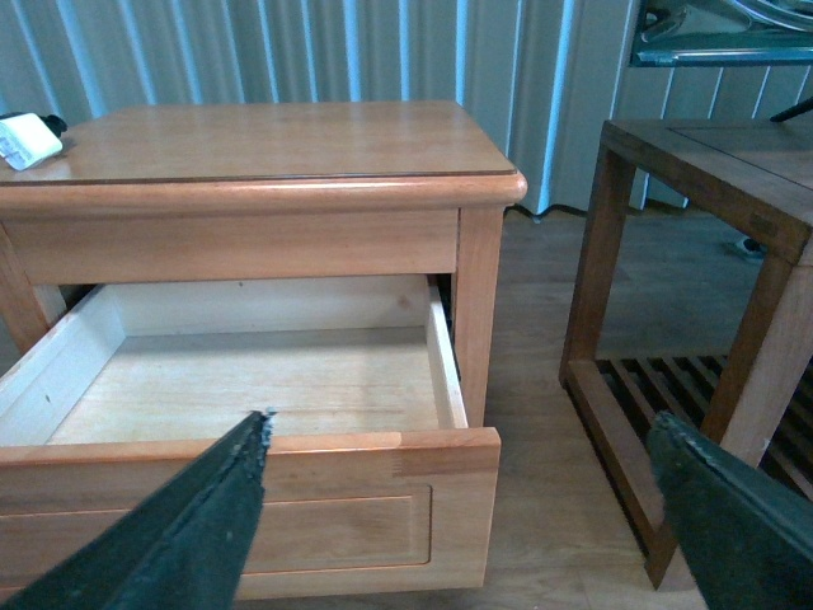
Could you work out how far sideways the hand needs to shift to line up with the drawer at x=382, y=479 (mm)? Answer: Left 23 mm.
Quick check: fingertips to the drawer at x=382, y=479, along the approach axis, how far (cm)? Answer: 12.9 cm.
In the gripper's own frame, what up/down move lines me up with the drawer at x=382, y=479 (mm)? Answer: Down 162 mm.
